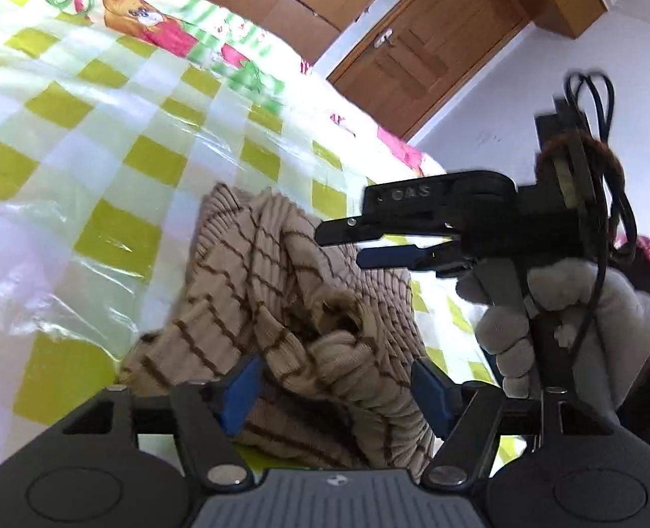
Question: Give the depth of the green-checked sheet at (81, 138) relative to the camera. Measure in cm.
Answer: about 24.6 cm

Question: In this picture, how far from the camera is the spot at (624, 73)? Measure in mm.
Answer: about 1612 mm

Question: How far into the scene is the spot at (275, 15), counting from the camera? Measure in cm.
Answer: about 180.2 cm

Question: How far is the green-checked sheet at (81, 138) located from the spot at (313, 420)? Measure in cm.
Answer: about 27.3 cm

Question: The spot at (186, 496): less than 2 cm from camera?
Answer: no

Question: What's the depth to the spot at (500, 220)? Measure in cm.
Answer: about 18.2 cm

